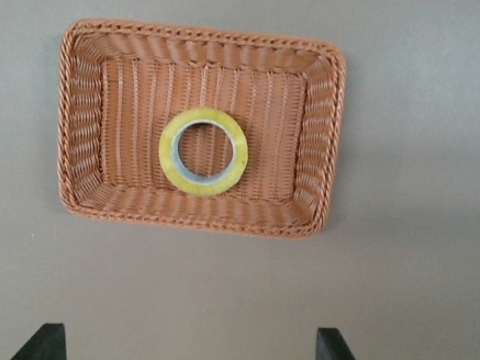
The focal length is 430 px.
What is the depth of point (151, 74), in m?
0.567
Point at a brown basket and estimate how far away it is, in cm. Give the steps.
Location: (131, 75)
Edges: (60, 114), (337, 142)
Apparent size = √((337 - 60)² + (142 - 114)²) = 278 px
Real size ≈ 34.4 cm
Distance from the camera = focal length × real size / apparent size = 430 × 34.4 / 278 = 53.2 cm
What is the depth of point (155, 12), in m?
0.558
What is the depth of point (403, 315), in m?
0.629
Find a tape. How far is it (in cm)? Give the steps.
Location: (189, 182)
Edges: (159, 152), (247, 152)
Apparent size = 247 - 159 = 88 px
Real size ≈ 11.1 cm
Distance from the camera = focal length × real size / apparent size = 430 × 11.1 / 88 = 54.2 cm
